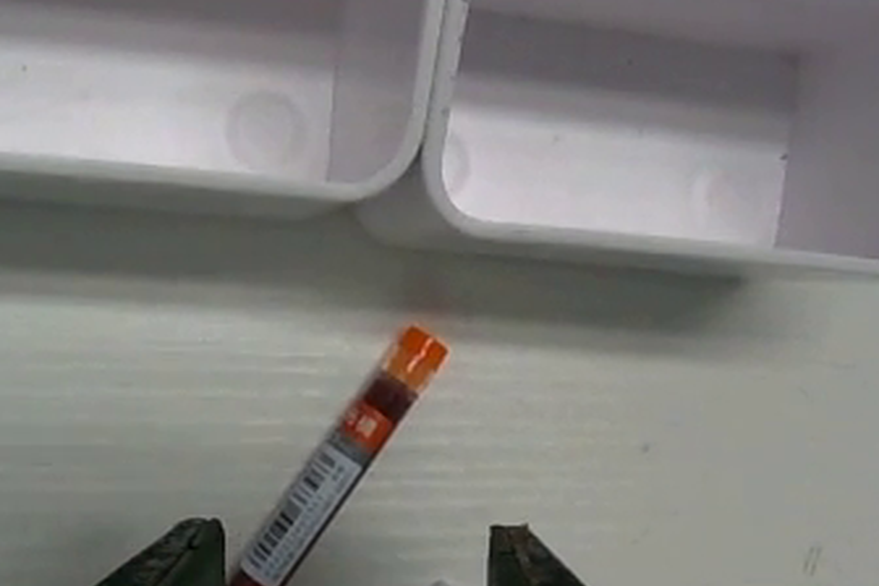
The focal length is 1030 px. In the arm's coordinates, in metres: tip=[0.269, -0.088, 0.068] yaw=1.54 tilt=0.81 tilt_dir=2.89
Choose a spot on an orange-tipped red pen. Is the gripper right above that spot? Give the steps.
Orange-tipped red pen: pixel (351, 446)
Going straight down, the gripper lands at: (304, 491)
Offset right in the picture: about 0.009 m
Offset up in the picture: about 0.009 m
Picture right, in the arm's axes = (cos(yaw), sin(yaw)) = (cos(1.54), sin(1.54)) = (0.031, 1.000)
Picture up, in the arm's axes = (-sin(yaw), cos(yaw)) = (-1.000, 0.031)
Move = offset right * picture right + offset up * picture up = 0.009 * (0.031, 1.000) + 0.009 * (-1.000, 0.031) = (-0.009, 0.009) m
New position = tip + move = (0.269, -0.088) + (-0.009, 0.009) = (0.260, -0.079) m
Length of the move = sqrt((-0.009)^2 + 0.009^2) = 0.013 m
Lined up (within 0.02 m)? 0.013 < 0.02, so yes
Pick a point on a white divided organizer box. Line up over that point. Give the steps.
White divided organizer box: pixel (830, 30)
Going straight down, the gripper lands at: (304, 491)
Offset right in the picture: about 0.093 m
Offset up in the picture: about 0.086 m
Picture right, in the arm's axes = (cos(yaw), sin(yaw)) = (cos(1.54), sin(1.54)) = (0.031, 1.000)
Picture up, in the arm's axes = (-sin(yaw), cos(yaw)) = (-1.000, 0.031)
Move = offset right * picture right + offset up * picture up = 0.093 * (0.031, 1.000) + 0.086 * (-1.000, 0.031) = (-0.083, 0.096) m
New position = tip + move = (0.269, -0.088) + (-0.083, 0.096) = (0.186, 0.008) m
Length of the move = sqrt((-0.083)^2 + 0.096^2) = 0.127 m
Already lined up (within 0.02 m)? 0.127 >= 0.02, so no
